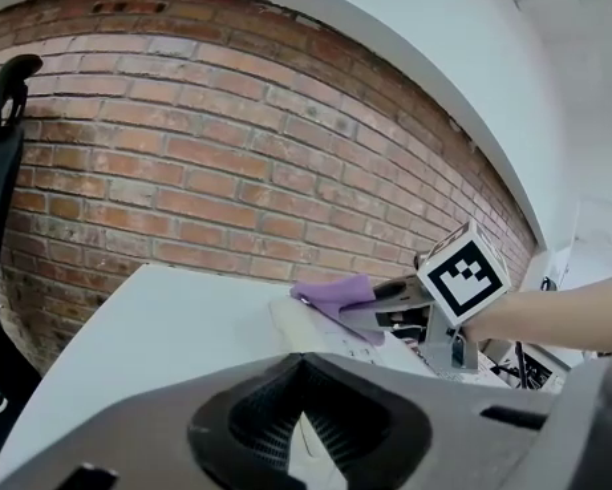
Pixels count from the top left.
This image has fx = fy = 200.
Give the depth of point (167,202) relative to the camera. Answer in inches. It's 15.4 in away.
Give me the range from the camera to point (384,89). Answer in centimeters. 49.0 cm from the camera.
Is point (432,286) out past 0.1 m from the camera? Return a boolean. True
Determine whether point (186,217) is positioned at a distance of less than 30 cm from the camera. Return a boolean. False
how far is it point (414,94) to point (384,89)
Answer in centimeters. Somewhere around 13.1 cm.
